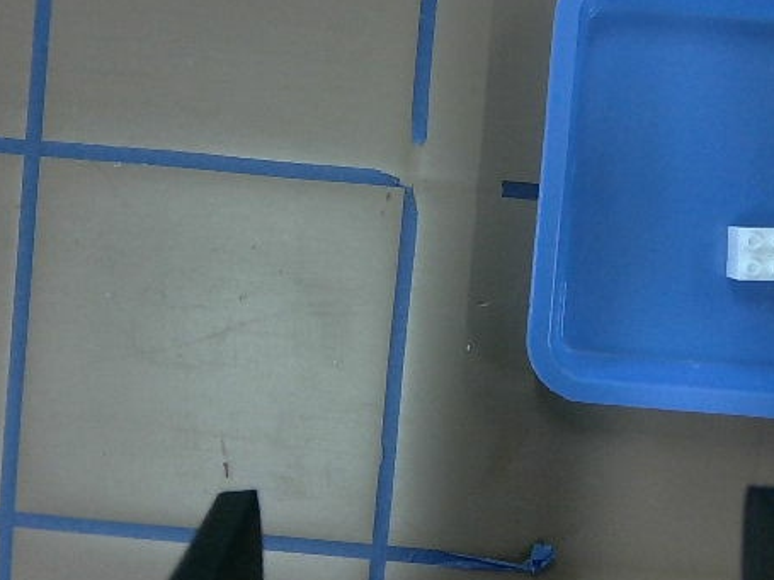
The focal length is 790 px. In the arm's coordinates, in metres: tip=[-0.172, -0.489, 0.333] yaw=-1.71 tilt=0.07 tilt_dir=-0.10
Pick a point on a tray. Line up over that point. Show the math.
Tray: at (725, 96)
Going straight down, the gripper lands at: (466, 285)
Offset right in the image: about 0.163 m
Offset up in the image: about 0.118 m
Image right, in the arm's axes = (cos(yaw), sin(yaw)) = (cos(-1.71), sin(-1.71)) = (-0.139, -0.990)
Image up, in the arm's axes = (-sin(yaw), cos(yaw)) = (0.990, -0.139)
Move = offset right * image right + offset up * image up = 0.163 * (-0.139, -0.990) + 0.118 * (0.990, -0.139) = (0.094, -0.178) m
Target = tip + move = (-0.172, -0.489) + (0.094, -0.178) = (-0.078, -0.667) m
Distance to move = sqrt(0.094^2 + (-0.178)^2) = 0.201 m
Already lined up (within 0.02 m)? 0.201 >= 0.02, so no
